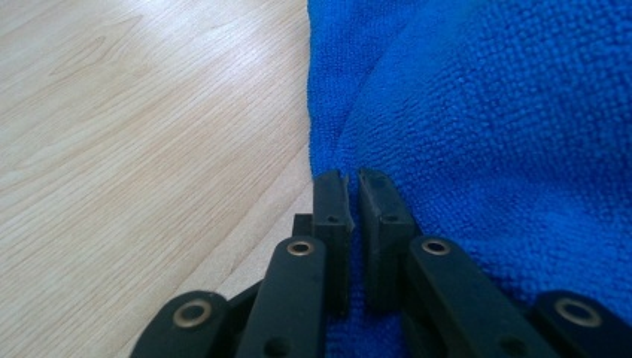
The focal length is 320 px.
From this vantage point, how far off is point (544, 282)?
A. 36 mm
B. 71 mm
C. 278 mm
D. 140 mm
B.
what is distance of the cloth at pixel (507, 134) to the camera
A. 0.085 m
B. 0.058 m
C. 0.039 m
A.
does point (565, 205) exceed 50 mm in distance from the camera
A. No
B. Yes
B.
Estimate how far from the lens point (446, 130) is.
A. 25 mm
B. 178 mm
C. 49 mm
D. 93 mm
D.
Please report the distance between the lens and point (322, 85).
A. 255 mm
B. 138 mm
B.
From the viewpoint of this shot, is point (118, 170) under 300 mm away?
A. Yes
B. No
A.
